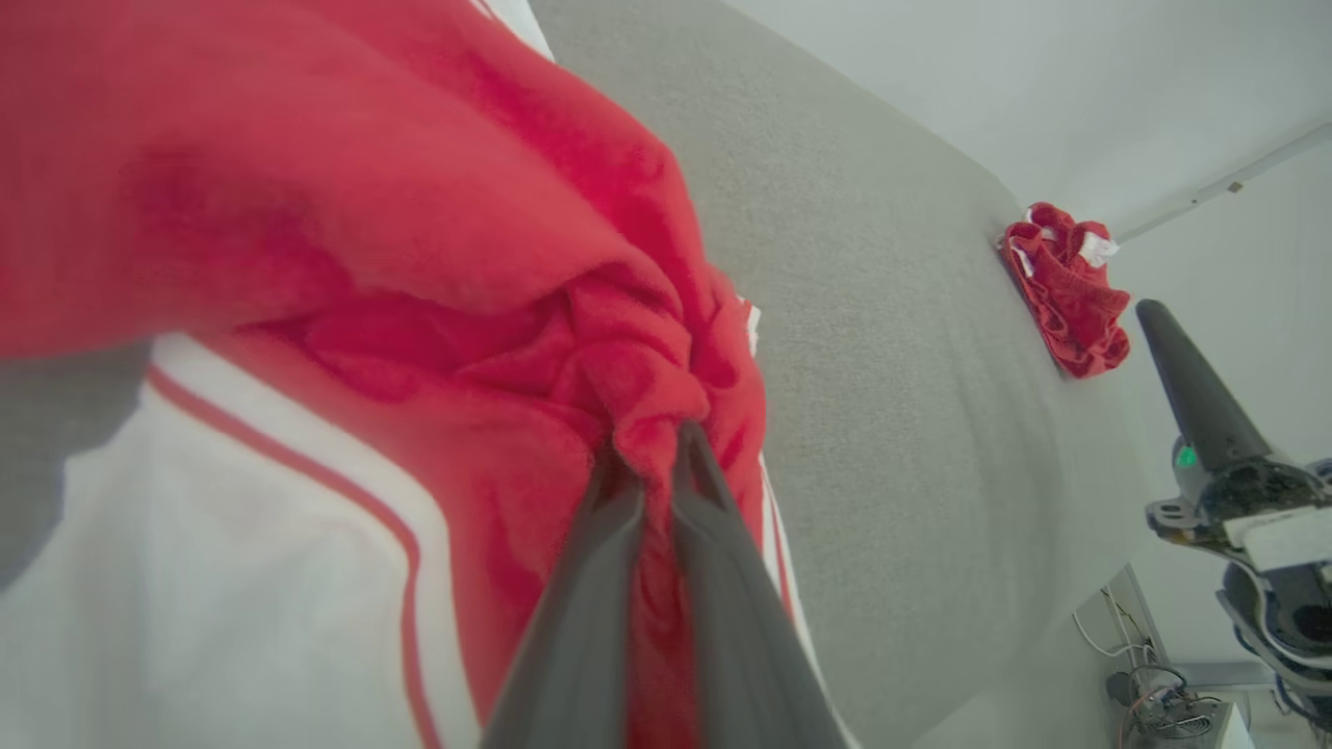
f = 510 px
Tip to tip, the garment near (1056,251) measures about 15.7 cm.
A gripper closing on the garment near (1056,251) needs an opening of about 7.3 cm.
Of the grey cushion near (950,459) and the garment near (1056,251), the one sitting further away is the garment.
